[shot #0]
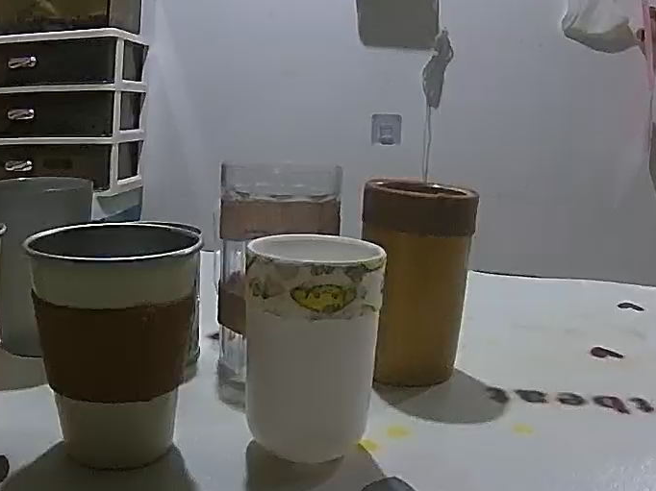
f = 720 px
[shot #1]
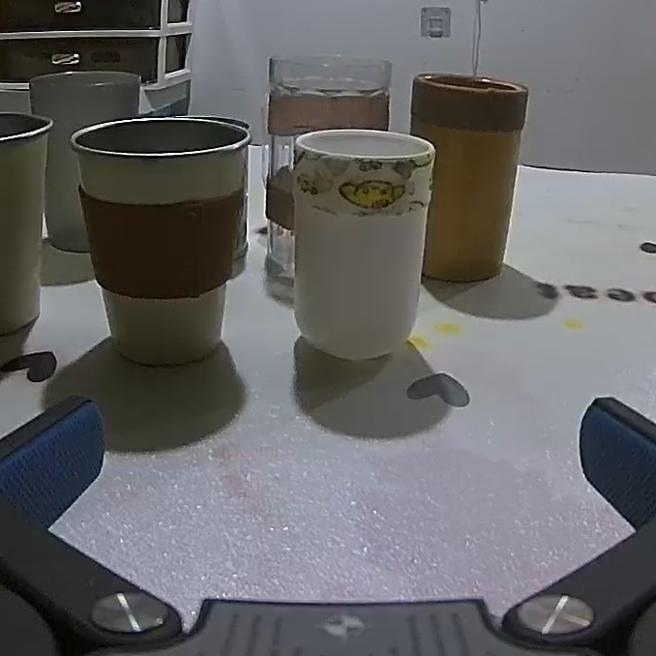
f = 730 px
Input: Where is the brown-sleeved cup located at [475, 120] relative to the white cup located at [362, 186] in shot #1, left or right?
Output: Right
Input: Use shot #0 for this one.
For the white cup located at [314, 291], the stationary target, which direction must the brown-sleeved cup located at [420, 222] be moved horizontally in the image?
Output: Left
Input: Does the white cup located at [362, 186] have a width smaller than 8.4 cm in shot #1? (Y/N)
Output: Y
